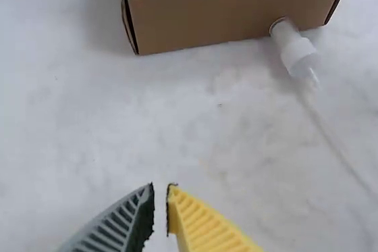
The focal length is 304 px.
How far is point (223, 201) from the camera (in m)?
0.176
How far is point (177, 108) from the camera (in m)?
0.213
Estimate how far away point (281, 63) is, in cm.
22.7
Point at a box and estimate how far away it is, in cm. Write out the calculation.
Pixel: (231, 12)
Edge pixels: (121, 9), (335, 9)
Size in pixels = 335 - 121 = 214 px
Actual size ≈ 16.1 cm
Depth = focal length × actual size / size in pixels = 304 × 16.1 / 214 = 22.9 cm
